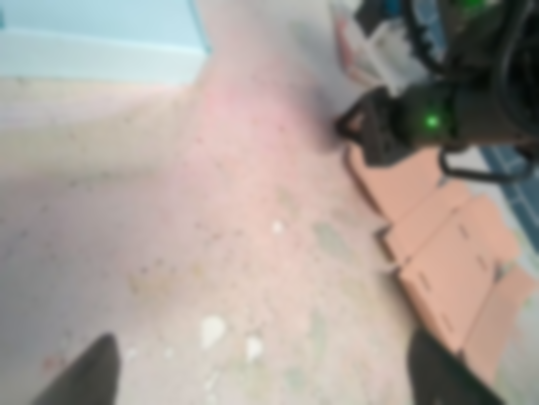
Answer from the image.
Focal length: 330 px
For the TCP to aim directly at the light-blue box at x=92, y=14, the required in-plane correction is 0.120 metres left and 0.064 metres up.
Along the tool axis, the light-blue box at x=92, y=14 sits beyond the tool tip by 0.201 metres.
